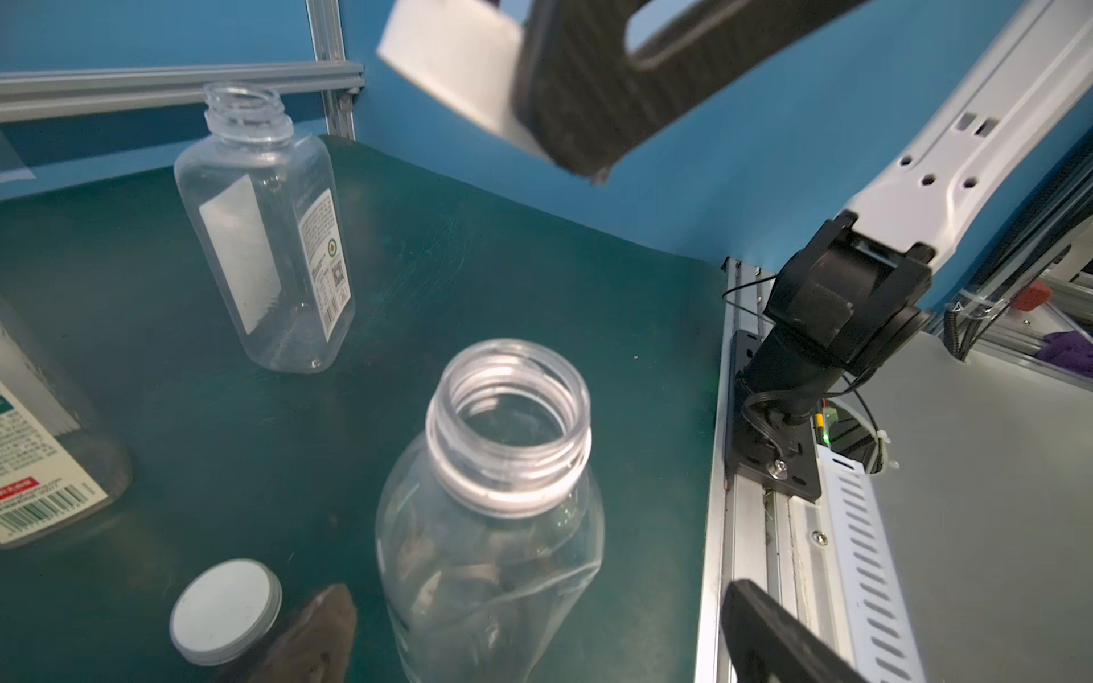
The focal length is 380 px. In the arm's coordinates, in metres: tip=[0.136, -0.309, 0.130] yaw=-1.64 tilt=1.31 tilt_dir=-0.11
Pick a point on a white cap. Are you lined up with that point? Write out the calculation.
White cap: pixel (225, 610)
Where the gripper would land if lowered straight down: below the picture
Gap right in the picture ~ -0.126 m
Gap up in the picture ~ 0.024 m
Picture right, in the arm's axes = (cos(yaw), sin(yaw)) = (cos(-1.64), sin(-1.64)) = (-0.069, -0.998)
Picture up, in the arm's axes = (-sin(yaw), cos(yaw)) = (0.998, -0.069)
Move = gap right * picture right + gap up * picture up = -0.126 * (-0.069, -0.998) + 0.024 * (0.998, -0.069) = (0.033, 0.124) m
New position = tip + move = (0.136, -0.309) + (0.033, 0.124) = (0.169, -0.185) m
Distance to move = sqrt(0.033**2 + 0.124**2) = 0.128 m
Lined up (within 0.02 m)? 0.128 >= 0.02, so no
